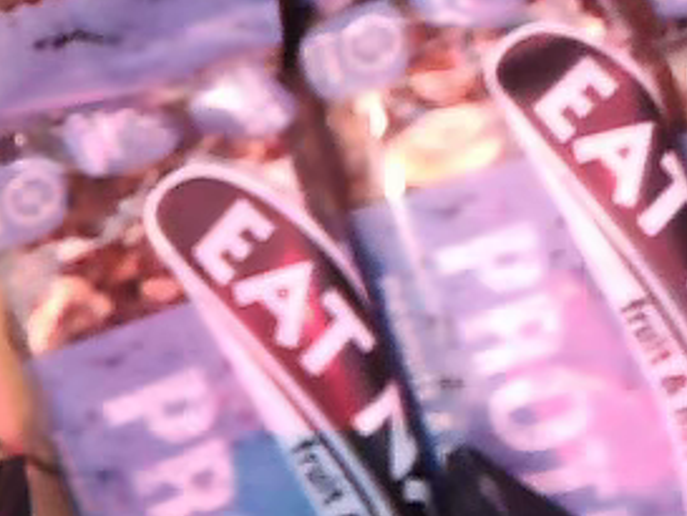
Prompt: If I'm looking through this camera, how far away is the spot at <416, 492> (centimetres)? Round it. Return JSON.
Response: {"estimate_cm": 13}

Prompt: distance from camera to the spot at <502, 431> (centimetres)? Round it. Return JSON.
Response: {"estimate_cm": 13}

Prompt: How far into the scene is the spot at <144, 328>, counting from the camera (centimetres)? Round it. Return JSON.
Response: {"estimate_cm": 12}

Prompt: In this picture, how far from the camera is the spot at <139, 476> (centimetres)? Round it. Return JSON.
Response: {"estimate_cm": 12}

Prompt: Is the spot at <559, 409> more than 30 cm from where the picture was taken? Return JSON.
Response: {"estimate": false}

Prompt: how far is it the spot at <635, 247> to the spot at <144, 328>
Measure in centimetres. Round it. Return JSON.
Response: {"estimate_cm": 6}

